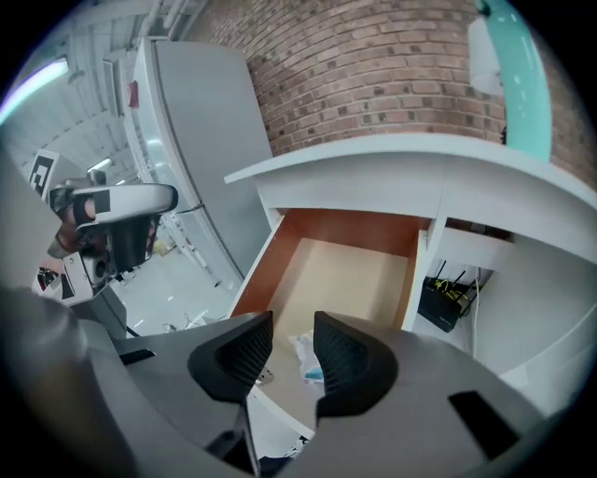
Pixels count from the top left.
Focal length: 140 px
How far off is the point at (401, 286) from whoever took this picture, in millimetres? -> That's 223 millimetres.
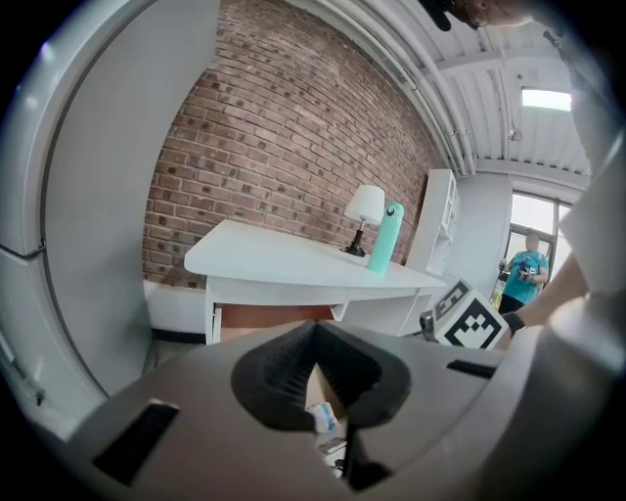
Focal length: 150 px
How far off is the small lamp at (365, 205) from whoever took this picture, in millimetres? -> That's 652 millimetres.
